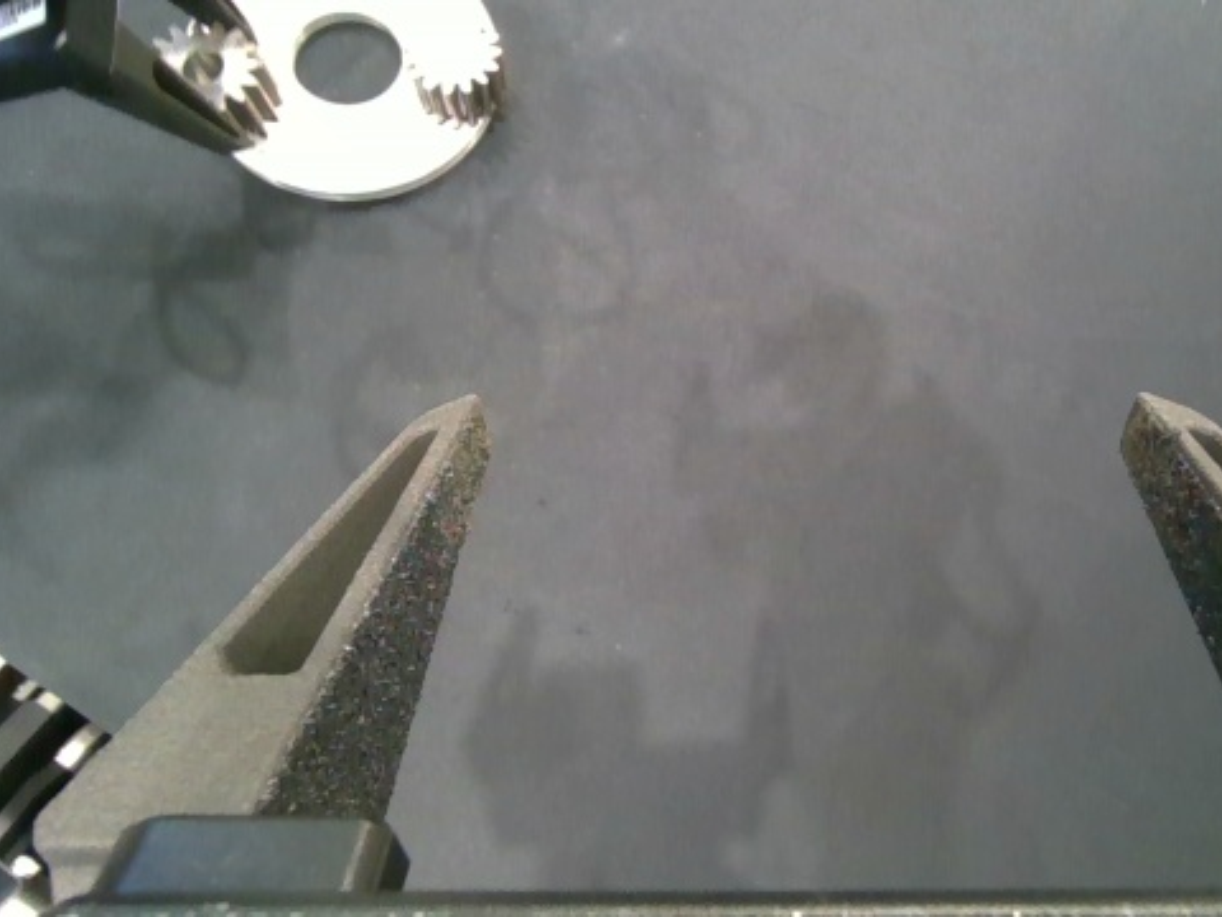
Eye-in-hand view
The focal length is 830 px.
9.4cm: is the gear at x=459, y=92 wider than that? no
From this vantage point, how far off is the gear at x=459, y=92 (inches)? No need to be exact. 15
